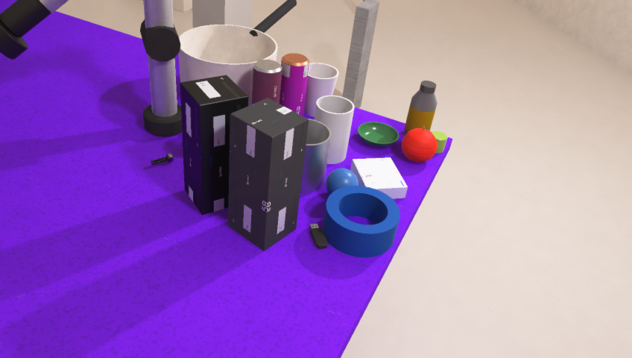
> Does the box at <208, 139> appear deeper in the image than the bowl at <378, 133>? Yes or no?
No
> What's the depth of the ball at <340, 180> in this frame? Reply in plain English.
Somewhere near 87.6 cm.
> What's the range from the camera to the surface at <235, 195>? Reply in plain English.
I'd estimate 78.0 cm.
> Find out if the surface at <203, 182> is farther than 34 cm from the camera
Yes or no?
Yes
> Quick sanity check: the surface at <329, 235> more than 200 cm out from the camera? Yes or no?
No
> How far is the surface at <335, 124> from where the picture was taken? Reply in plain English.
94.5 cm from the camera.
